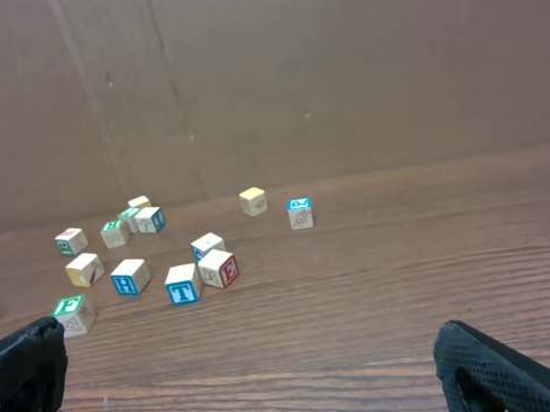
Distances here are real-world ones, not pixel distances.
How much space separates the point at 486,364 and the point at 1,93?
0.74m

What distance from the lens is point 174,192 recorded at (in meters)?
0.66

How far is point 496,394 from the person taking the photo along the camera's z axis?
0.250 ft

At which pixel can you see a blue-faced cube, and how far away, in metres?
(183,287), 0.393 metres

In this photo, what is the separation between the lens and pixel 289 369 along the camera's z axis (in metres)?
0.30

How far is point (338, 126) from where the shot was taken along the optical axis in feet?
1.94

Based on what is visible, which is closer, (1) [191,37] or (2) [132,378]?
(2) [132,378]

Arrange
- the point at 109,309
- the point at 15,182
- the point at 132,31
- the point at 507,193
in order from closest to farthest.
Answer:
the point at 109,309 → the point at 507,193 → the point at 132,31 → the point at 15,182

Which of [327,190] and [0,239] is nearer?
[327,190]

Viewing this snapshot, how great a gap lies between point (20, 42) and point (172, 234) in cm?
37.6

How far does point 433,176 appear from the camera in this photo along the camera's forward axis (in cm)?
56.6

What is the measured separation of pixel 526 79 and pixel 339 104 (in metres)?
0.27

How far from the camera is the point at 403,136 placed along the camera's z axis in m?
0.60

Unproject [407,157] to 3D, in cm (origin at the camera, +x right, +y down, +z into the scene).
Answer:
(21.4, -7.9, 61.3)

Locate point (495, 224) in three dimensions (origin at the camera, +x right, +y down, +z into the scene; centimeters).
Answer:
(24.8, 2.1, 42.7)

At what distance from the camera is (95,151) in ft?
2.05

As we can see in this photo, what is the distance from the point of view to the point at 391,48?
53.8 cm

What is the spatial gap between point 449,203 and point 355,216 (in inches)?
4.75
